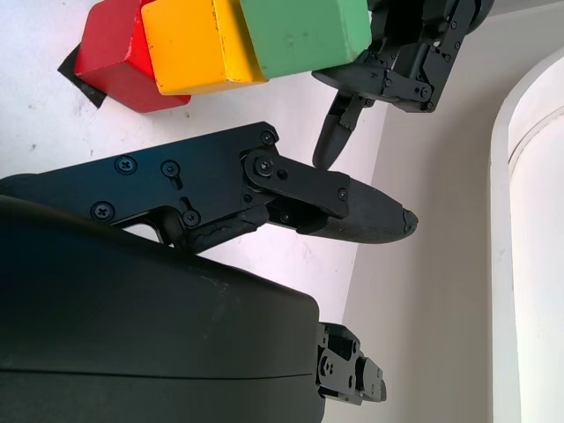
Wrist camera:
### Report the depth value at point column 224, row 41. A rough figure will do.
0.17m

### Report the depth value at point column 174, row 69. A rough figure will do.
0.19m

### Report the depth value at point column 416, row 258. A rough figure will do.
0.86m

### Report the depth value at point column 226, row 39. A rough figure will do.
0.17m

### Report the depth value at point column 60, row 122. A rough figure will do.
0.20m

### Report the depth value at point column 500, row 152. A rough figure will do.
0.78m

